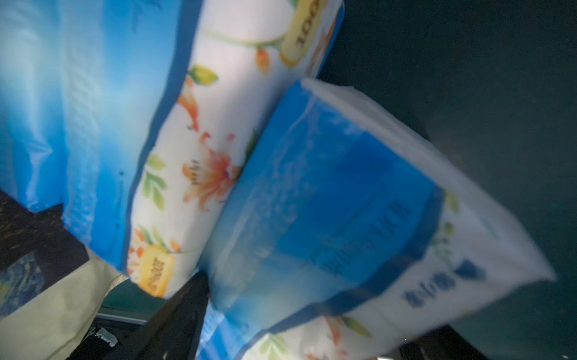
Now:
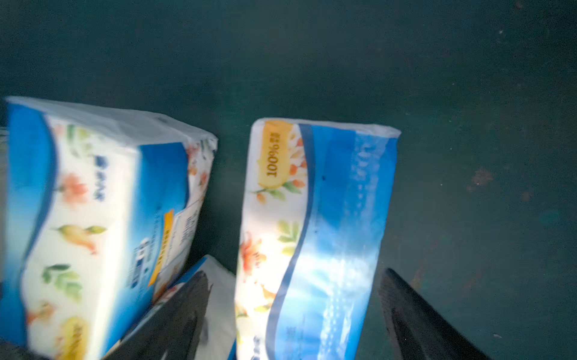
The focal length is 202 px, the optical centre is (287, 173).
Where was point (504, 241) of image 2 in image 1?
out of view
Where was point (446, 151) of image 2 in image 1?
out of view
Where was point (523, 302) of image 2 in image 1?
out of view
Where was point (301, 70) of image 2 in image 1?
out of view
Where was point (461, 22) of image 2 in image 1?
out of view
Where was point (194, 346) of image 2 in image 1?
on the gripper
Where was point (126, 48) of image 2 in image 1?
out of view
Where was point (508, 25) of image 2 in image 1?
out of view
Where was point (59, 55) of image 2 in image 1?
out of view
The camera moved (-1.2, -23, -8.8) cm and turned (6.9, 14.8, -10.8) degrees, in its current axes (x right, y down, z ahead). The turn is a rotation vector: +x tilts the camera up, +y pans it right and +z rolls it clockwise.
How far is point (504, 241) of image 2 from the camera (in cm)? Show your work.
Same point in image 1: out of view, so can't triangulate
Estimated depth: about 18.1 cm
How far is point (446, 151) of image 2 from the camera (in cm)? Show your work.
Same point in image 1: out of view, so can't triangulate
Estimated depth: about 17.0 cm
